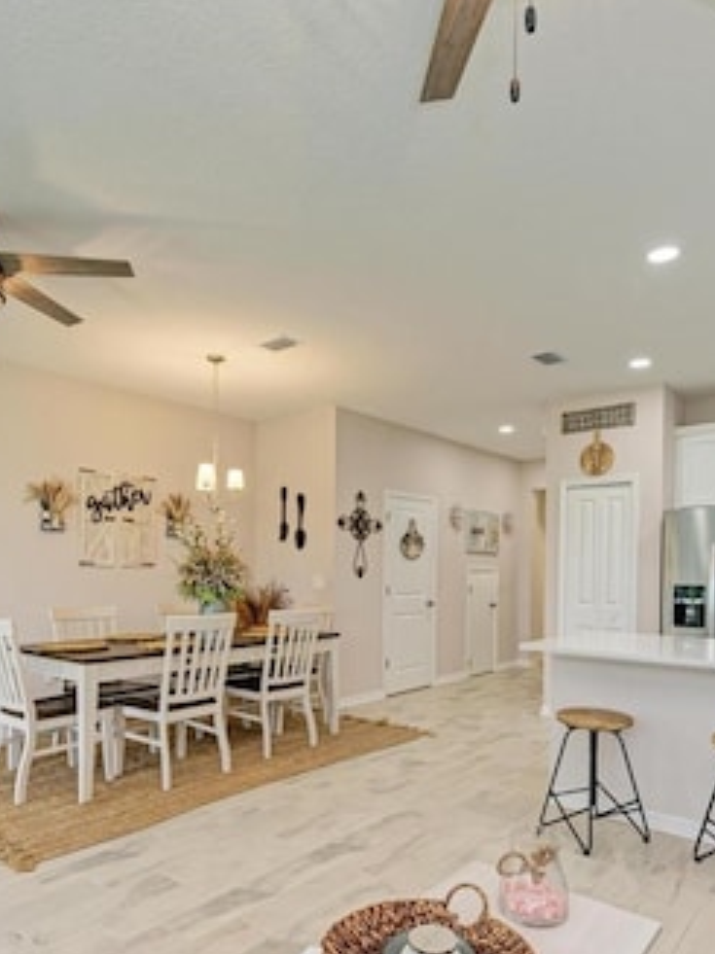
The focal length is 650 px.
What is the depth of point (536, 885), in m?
1.51
